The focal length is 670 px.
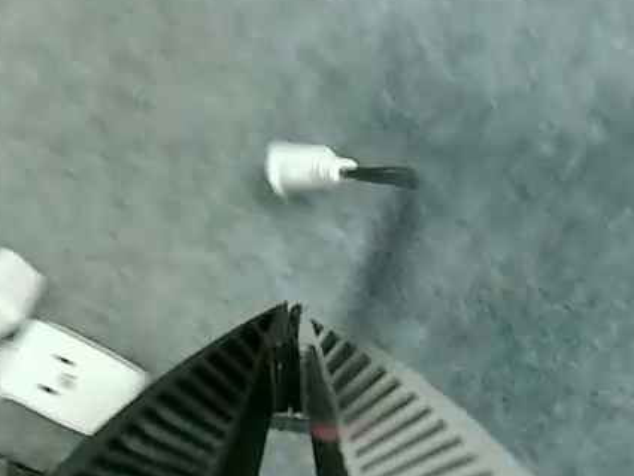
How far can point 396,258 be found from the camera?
9.51 inches

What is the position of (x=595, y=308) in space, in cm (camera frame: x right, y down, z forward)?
(9.2, 2.3, 22.3)

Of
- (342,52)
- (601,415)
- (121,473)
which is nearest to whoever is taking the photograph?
(121,473)

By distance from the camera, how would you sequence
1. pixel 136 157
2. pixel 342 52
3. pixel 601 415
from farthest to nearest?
pixel 136 157
pixel 342 52
pixel 601 415

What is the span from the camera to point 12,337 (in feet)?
0.882

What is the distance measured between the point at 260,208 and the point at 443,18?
0.313ft

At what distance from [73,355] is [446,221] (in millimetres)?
148

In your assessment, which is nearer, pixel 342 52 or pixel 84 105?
pixel 342 52

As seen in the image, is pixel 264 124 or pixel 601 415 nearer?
pixel 601 415

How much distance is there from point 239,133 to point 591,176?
127 millimetres

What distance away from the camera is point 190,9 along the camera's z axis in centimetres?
26.4

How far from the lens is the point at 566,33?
22.3cm

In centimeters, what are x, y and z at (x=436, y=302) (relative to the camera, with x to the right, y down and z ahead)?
(4.2, 2.3, 23.7)

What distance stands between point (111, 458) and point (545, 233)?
17.5 cm

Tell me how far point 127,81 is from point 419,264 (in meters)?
0.139

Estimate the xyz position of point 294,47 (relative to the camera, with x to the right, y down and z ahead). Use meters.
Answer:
(-0.008, -0.071, 0.251)

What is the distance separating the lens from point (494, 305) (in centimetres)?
23.2

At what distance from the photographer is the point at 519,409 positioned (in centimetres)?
23.1

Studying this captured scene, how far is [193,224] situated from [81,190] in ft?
0.174

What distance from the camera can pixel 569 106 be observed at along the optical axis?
8.80 inches

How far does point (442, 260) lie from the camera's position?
0.236 m

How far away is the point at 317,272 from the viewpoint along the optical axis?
250 millimetres
